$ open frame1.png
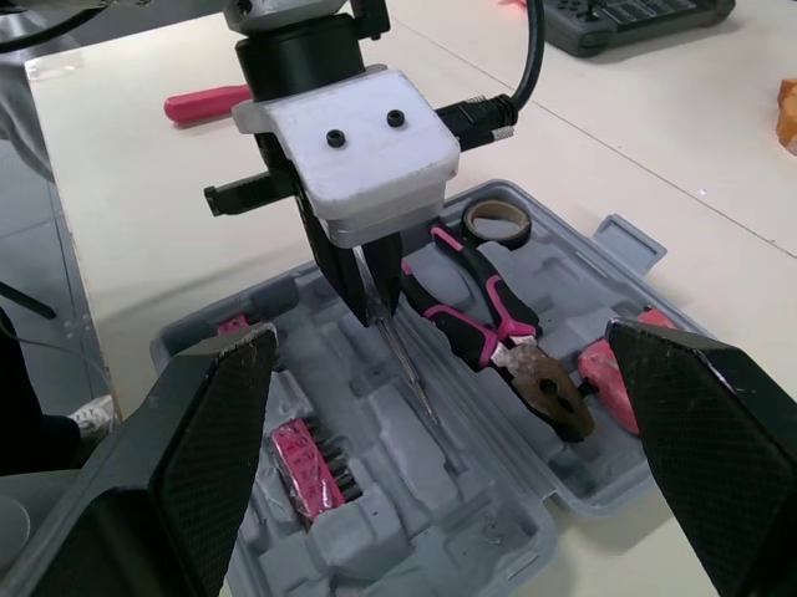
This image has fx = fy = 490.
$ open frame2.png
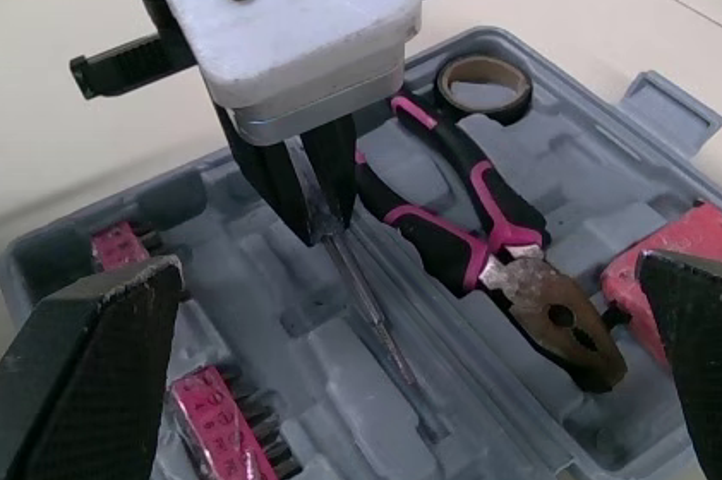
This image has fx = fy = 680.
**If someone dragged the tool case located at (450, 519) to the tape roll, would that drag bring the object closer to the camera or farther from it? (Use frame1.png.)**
Farther.

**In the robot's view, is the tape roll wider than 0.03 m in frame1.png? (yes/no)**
Yes.

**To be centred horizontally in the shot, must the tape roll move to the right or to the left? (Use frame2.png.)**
Left.

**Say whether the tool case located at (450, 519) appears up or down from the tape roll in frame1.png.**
Down.

